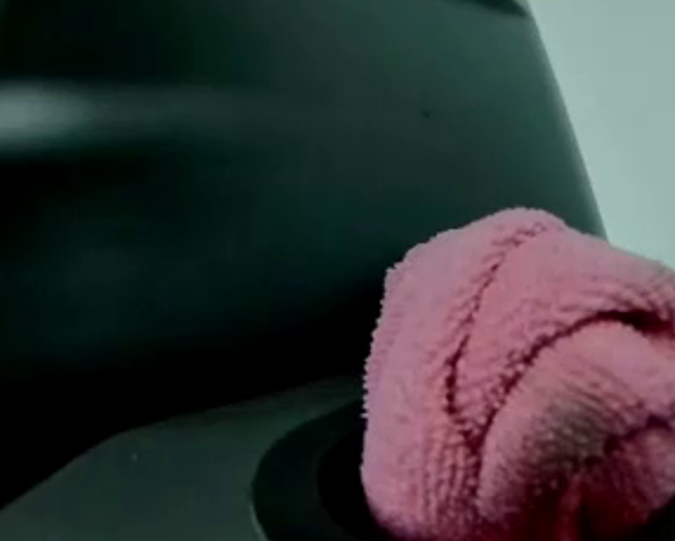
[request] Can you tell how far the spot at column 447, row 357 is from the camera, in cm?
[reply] 6.3cm.
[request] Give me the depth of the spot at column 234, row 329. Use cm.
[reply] 10.2cm.
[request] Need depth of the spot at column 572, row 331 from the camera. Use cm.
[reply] 5.2cm.
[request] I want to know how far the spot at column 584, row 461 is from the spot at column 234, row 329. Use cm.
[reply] 8.6cm.
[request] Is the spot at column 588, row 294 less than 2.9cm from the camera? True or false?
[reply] False.
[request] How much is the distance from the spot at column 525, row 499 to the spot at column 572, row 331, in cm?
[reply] 3.1cm.
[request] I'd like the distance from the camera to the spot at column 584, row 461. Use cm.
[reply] 4.9cm.
